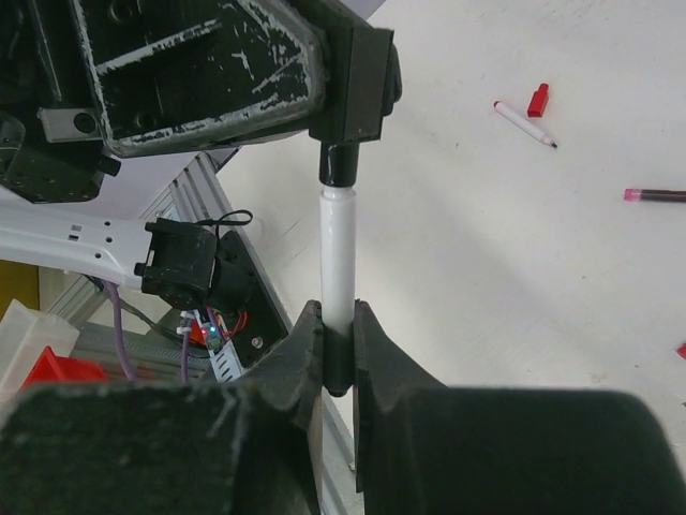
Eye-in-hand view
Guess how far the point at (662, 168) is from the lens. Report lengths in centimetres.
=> 34.4 cm.
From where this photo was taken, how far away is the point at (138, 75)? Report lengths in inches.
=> 4.8 in.
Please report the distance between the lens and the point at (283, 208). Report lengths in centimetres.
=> 56.7 cm.
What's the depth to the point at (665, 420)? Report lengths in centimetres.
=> 28.7 cm.
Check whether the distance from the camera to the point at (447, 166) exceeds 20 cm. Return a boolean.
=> True
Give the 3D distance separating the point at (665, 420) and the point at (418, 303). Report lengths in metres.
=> 0.208 m.
